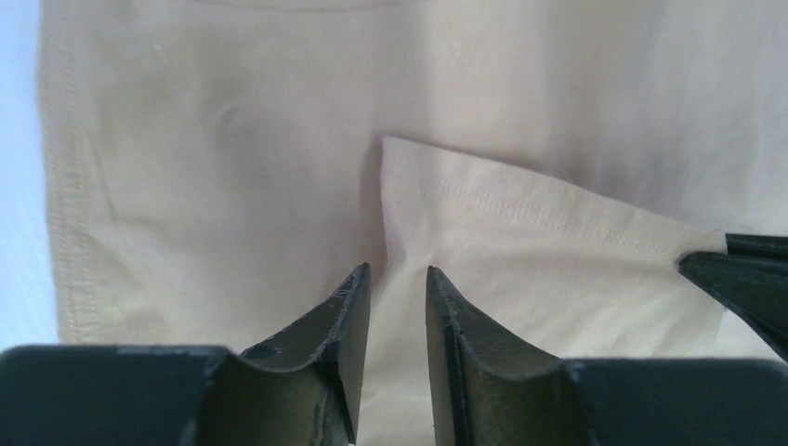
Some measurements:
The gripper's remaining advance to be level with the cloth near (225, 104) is 5 centimeters.
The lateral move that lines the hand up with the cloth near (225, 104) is 7 centimeters to the left.
